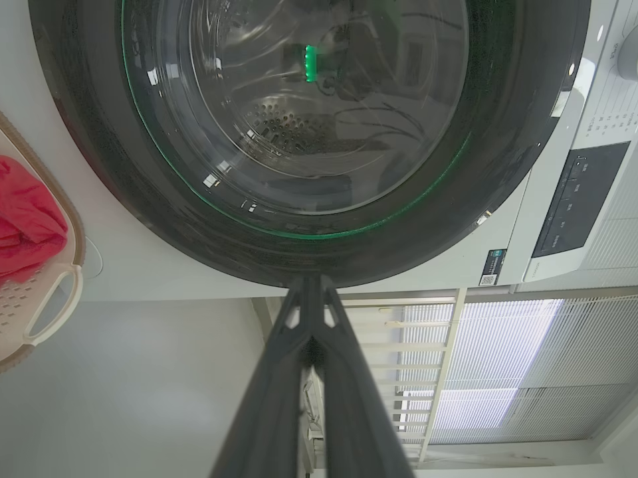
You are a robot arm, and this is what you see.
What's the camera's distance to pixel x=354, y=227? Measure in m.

0.435

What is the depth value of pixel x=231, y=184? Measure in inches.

16.7

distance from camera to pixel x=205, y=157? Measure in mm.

406

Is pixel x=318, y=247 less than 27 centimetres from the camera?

no

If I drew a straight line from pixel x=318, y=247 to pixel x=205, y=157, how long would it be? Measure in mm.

185

